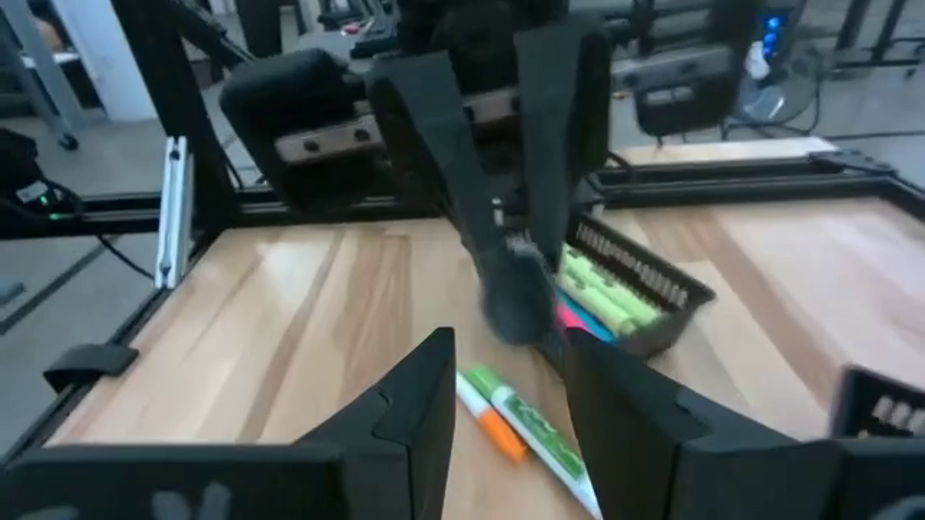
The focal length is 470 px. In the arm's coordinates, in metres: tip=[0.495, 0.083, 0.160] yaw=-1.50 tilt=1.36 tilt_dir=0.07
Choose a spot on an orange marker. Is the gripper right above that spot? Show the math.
Orange marker: at (493, 423)
Spot straight below the gripper: below the picture
Offset right in the picture ≈ 0.004 m
Offset up in the picture ≈ 0.102 m
Picture right, in the arm's axes = (cos(yaw), sin(yaw)) = (cos(-1.50), sin(-1.50)) = (0.071, -0.997)
Picture up, in the arm's axes = (-sin(yaw), cos(yaw)) = (0.997, 0.071)
Move = offset right × picture right + offset up × picture up = 0.004 × (0.071, -0.997) + 0.102 × (0.997, 0.071) = (0.102, 0.003) m
Goal = tip + move = (0.495, 0.083) + (0.102, 0.003) = (0.597, 0.086) m
Distance to move = √(0.102² + 0.003²) = 0.102 m
Lined up (within 0.02 m)? 0.102 ≥ 0.02, so no
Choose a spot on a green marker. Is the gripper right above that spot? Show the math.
Green marker: at (538, 432)
Spot straight below the gripper: below the picture
Offset right in the picture ≈ 0.028 m
Offset up in the picture ≈ 0.090 m
Picture right, in the arm's axes = (cos(yaw), sin(yaw)) = (cos(-1.50), sin(-1.50)) = (0.071, -0.997)
Picture up, in the arm's axes = (-sin(yaw), cos(yaw)) = (0.997, 0.071)
Move = offset right × picture right + offset up × picture up = 0.028 × (0.071, -0.997) + 0.090 × (0.997, 0.071) = (0.092, -0.022) m
Goal = tip + move = (0.495, 0.083) + (0.092, -0.022) = (0.587, 0.061) m
Distance to move = √(0.092² + (-0.022)²) = 0.095 m
Lined up (within 0.02 m)? 0.095 ≥ 0.02, so no
